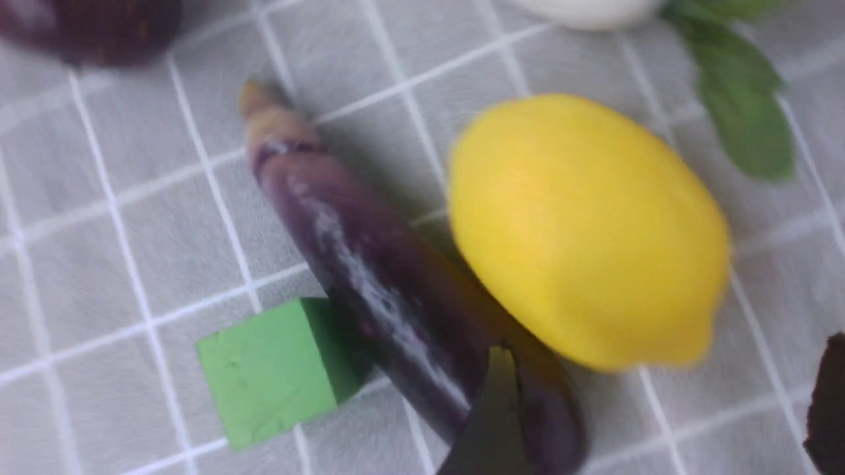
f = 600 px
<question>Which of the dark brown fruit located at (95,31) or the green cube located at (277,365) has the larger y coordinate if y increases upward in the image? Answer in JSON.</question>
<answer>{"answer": "the dark brown fruit"}</answer>
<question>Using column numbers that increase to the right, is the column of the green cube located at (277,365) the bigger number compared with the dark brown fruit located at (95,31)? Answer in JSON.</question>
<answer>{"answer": "yes"}</answer>
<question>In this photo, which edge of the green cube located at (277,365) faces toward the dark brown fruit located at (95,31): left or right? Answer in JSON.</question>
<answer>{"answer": "left"}</answer>
